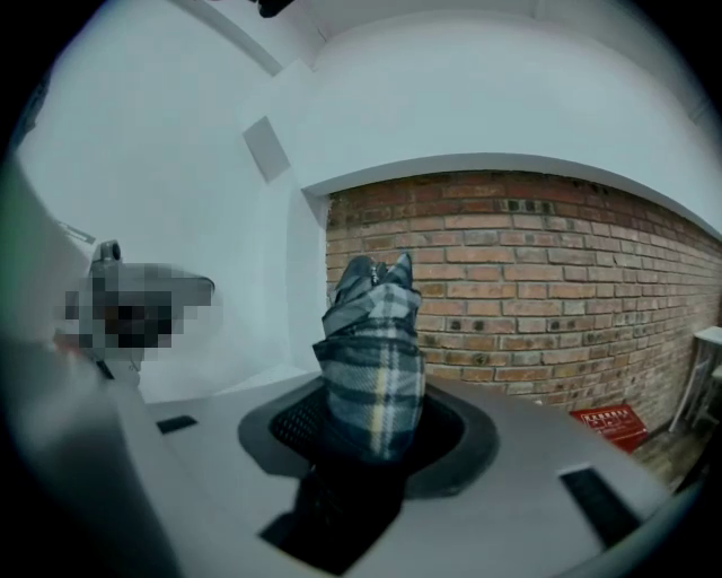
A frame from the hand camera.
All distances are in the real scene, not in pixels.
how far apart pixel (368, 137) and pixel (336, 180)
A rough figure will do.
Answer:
19 cm
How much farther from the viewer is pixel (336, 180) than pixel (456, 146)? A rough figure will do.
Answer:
17 cm
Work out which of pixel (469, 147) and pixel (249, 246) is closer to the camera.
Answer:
Pixel (469, 147)
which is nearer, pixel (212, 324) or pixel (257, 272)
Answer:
Pixel (212, 324)
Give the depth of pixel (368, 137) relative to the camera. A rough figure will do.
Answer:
48 cm
